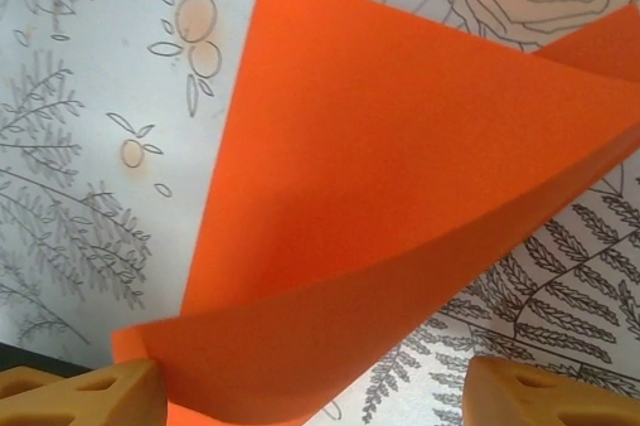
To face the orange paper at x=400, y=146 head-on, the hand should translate 0.014 m to the right and 0.043 m up.
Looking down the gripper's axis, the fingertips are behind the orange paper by 0.012 m.
